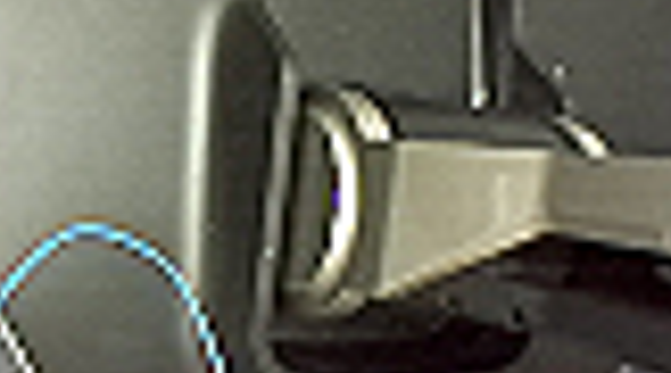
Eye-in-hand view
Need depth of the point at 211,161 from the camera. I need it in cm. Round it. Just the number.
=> 41
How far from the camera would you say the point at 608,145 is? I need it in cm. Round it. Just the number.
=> 58
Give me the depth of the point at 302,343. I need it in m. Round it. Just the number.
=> 0.48
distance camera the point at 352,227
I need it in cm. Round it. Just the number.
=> 36
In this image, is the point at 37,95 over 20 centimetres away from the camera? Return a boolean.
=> True
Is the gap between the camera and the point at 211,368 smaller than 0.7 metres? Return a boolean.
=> True
